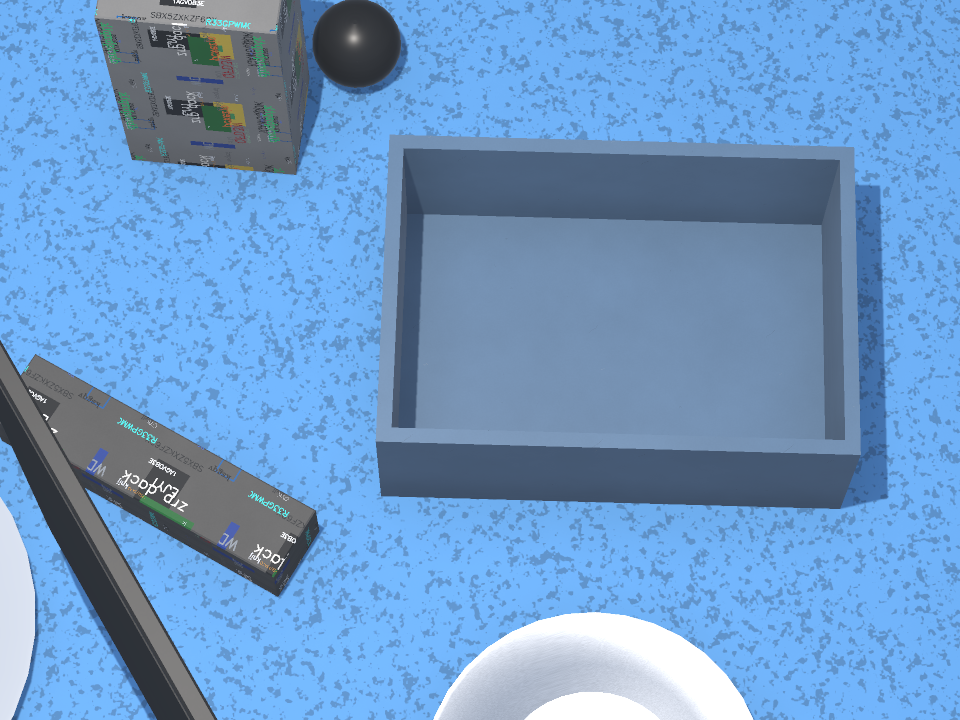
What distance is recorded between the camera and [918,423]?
1562mm

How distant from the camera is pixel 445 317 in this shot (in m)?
1.58

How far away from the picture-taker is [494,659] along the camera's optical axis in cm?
149.3

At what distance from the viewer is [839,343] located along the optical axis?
1.50 m

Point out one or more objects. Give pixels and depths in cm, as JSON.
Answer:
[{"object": "bin", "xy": [619, 322], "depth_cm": 158.1}]

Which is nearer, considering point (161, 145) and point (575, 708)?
point (575, 708)

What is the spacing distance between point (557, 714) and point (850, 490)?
20.6cm

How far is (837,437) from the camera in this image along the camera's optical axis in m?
1.50

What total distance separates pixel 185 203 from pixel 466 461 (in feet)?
0.81

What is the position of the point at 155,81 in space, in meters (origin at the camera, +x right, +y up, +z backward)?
(-0.175, 0.151, -1.522)

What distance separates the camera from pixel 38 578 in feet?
5.02

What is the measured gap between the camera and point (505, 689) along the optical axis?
149.4 centimetres

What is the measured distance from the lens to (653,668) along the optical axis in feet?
4.91

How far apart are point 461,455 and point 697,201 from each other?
0.21 metres

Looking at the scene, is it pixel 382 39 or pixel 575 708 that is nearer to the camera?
pixel 575 708

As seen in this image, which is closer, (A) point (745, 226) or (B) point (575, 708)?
(B) point (575, 708)

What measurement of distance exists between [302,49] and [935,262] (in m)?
0.38

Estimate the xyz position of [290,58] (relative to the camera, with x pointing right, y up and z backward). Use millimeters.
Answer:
(-103, 164, -1531)
